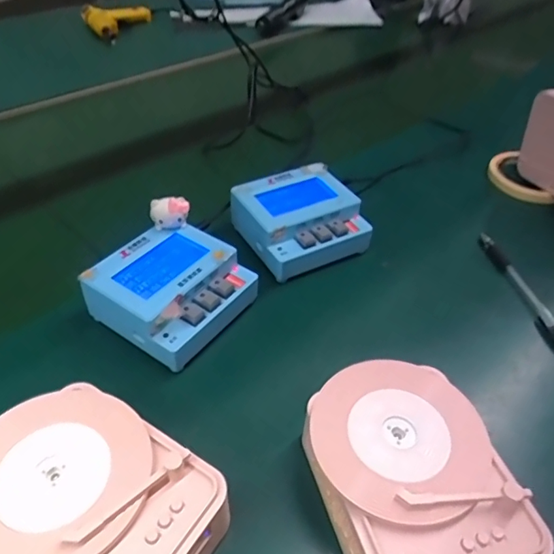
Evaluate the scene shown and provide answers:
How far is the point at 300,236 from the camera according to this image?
443 mm

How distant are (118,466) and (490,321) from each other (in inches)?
12.86

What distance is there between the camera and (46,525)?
24.7 cm

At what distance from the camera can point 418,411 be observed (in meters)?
0.301

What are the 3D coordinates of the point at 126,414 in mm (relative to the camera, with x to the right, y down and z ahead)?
(-88, 80, 291)

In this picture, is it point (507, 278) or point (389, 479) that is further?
point (507, 278)

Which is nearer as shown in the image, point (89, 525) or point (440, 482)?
point (89, 525)

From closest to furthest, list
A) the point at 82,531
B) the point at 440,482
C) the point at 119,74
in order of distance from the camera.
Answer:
the point at 82,531 → the point at 440,482 → the point at 119,74

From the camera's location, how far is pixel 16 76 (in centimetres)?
105.0

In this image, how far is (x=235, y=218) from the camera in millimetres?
477

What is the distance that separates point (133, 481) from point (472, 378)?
270 millimetres

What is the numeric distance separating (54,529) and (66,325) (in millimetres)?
184

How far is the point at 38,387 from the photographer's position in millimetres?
361

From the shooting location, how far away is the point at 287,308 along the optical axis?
44.9cm

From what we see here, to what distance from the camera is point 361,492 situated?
10.35 inches

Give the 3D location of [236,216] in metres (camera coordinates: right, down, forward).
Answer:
(-0.038, -0.057, 0.473)

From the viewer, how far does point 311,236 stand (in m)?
0.444

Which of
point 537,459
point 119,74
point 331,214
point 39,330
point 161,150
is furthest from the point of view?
point 119,74

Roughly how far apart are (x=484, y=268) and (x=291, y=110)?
351mm

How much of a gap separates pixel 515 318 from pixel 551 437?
0.107 metres

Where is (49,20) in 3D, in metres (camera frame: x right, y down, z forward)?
(-0.461, -0.519, 1.008)

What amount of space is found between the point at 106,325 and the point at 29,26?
0.902m

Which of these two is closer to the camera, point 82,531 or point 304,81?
point 82,531
